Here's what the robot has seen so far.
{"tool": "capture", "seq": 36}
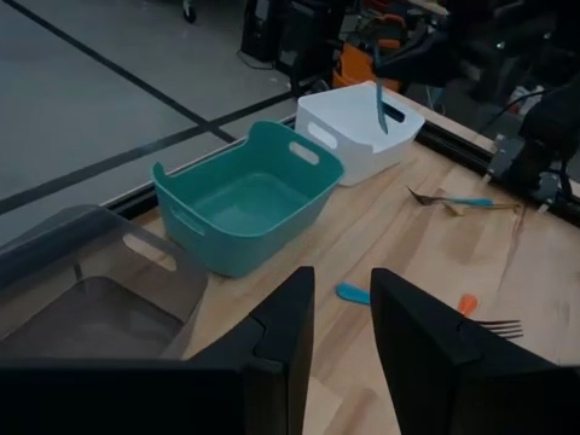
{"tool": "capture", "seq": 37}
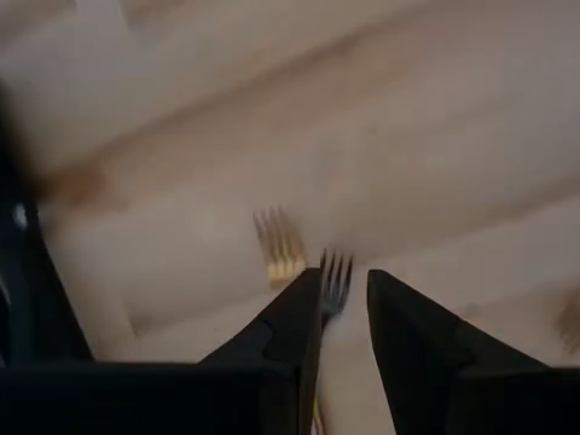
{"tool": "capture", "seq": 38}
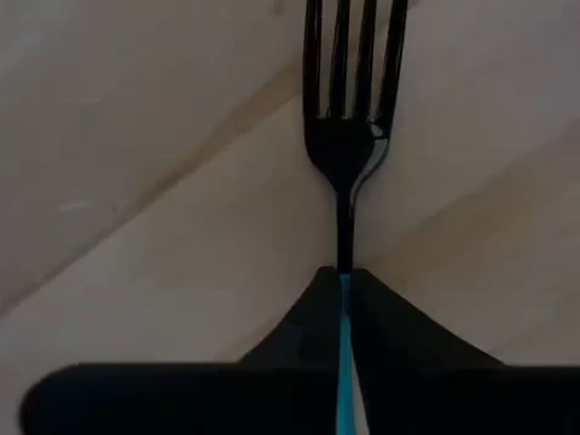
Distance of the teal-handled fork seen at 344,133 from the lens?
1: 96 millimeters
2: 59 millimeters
1: 96 millimeters
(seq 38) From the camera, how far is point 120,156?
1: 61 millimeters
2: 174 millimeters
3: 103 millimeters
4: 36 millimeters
3: 103 millimeters
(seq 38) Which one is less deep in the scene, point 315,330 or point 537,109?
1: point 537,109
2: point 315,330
2: point 315,330
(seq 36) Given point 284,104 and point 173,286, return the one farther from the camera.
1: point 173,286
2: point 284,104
2: point 284,104
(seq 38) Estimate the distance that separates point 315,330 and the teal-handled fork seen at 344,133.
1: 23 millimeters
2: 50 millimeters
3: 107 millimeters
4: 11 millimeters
2: 50 millimeters
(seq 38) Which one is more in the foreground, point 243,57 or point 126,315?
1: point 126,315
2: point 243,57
2: point 243,57
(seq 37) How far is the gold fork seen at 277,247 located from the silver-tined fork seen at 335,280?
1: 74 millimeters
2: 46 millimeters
2: 46 millimeters
